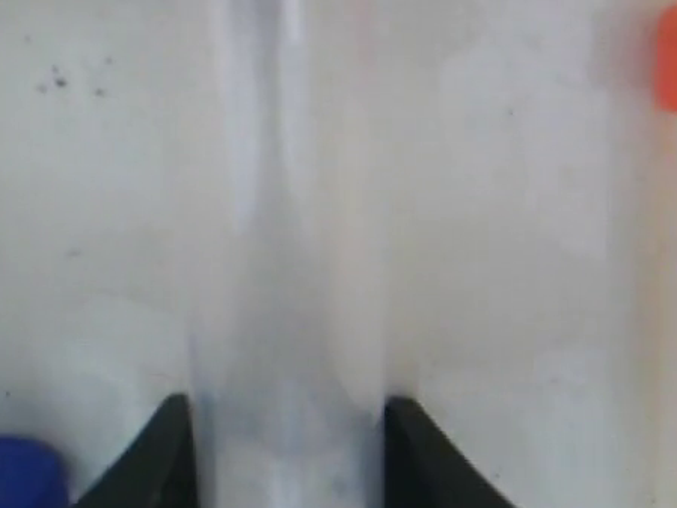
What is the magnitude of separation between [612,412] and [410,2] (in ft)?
0.24

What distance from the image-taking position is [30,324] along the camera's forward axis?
0.12 metres

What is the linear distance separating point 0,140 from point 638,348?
0.346ft

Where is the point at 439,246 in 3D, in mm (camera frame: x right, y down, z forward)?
(16, -1, 117)

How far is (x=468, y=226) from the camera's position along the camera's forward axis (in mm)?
117

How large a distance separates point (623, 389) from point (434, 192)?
1.79 inches

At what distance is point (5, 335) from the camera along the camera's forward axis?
124mm

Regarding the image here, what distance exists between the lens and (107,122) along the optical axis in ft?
0.36

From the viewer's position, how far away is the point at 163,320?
0.397 ft

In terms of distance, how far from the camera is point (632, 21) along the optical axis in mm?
107

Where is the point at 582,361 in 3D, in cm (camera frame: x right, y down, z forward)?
(3.9, 1.7, 12.3)

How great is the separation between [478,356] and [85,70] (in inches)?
3.00

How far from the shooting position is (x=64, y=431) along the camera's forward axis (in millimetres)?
129

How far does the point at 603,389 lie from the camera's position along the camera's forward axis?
0.408ft

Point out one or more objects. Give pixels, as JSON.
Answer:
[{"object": "clear capped tube", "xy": [288, 377]}]
